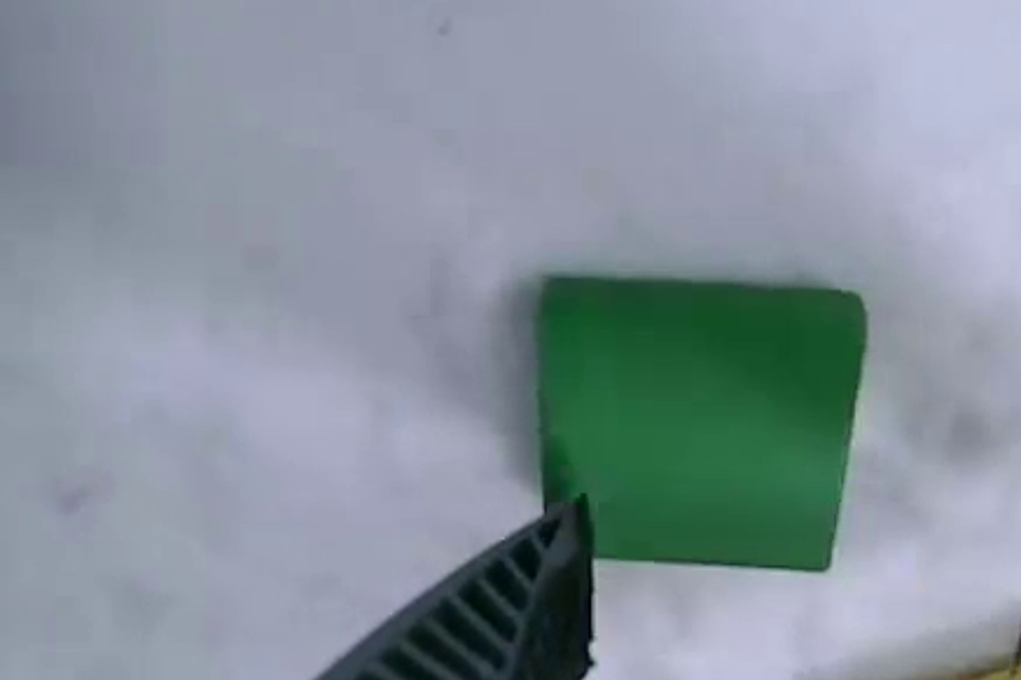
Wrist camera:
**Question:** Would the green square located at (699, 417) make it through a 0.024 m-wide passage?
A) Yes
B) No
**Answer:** B)

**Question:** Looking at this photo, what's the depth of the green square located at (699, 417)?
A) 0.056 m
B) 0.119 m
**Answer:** B)

